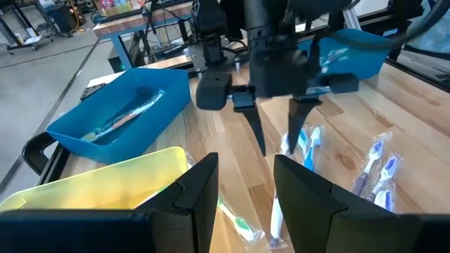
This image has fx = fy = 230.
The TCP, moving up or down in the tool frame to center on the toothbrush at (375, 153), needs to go 90 mm down.
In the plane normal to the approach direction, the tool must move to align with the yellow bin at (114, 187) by 180 mm to the left and 146 mm down.
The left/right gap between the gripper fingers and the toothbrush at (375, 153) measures 206 mm to the right.
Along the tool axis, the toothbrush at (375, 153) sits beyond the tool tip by 199 mm.
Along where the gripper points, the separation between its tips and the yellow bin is 195 mm.
